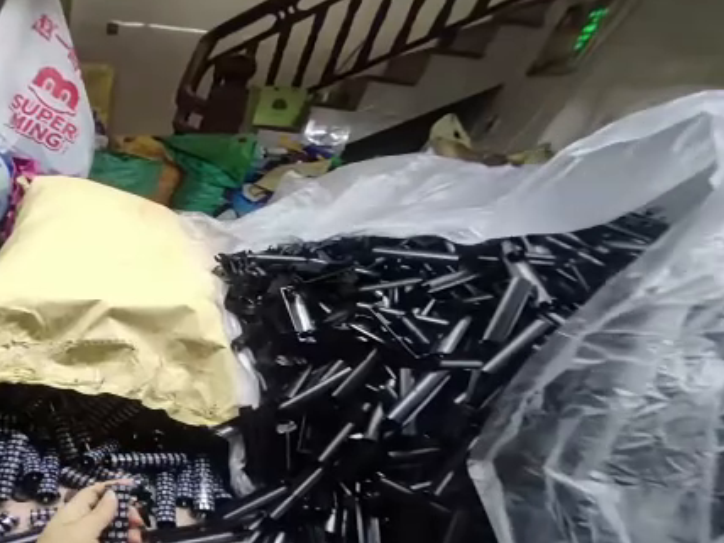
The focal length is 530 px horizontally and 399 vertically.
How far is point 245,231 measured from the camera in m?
1.076

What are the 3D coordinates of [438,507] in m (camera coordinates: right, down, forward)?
(0.081, 0.300, 0.542)

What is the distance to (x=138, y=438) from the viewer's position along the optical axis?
0.551 m

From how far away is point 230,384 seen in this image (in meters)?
0.594

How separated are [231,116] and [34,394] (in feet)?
9.996

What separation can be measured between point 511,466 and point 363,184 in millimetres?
738

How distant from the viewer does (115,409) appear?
554mm

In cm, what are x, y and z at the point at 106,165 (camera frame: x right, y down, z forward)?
(-109.5, -67.8, 237.6)

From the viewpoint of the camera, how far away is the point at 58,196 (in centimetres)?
83.5

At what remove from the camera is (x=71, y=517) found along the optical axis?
11.88 inches

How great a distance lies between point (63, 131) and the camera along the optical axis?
3.773ft

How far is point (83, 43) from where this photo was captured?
3.935m

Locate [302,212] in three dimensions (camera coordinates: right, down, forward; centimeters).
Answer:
(-11.8, -15.5, 116.4)

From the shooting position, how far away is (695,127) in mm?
644
